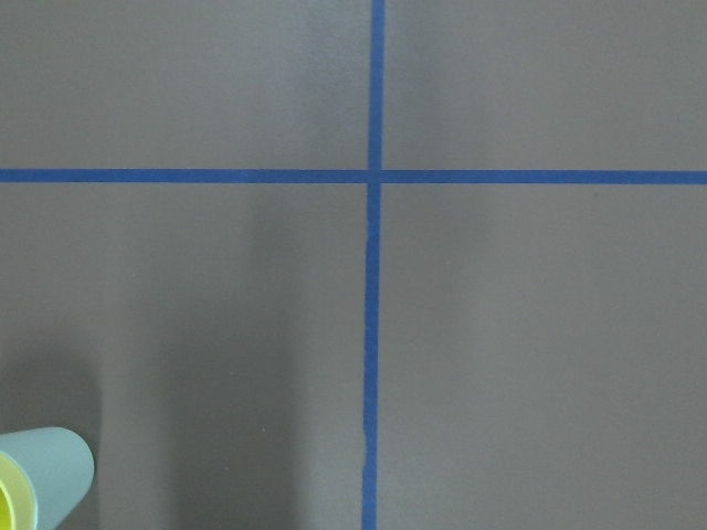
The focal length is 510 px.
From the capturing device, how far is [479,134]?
0.375 m

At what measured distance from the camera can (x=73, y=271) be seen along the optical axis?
0.363m

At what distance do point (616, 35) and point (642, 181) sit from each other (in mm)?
113

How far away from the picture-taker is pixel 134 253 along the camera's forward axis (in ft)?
1.197

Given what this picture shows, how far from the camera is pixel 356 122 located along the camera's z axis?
37.5cm

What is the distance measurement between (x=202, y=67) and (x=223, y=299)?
17.2cm

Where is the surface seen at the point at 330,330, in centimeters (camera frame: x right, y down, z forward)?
(-1.6, 4.8, 36.3)

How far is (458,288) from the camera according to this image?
0.366 meters

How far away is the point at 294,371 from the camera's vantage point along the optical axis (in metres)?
0.360

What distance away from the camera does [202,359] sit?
0.360 m

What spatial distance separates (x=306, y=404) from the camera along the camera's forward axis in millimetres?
358

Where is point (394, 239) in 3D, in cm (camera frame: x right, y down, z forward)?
(3.0, -1.7, 36.9)

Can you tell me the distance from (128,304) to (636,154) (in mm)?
385

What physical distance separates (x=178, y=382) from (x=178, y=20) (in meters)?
0.266

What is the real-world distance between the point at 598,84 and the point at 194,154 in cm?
30.3

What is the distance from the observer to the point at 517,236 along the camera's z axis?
370 mm

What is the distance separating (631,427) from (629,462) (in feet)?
0.078

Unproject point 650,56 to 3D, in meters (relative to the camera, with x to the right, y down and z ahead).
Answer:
(0.223, -0.155, 0.382)
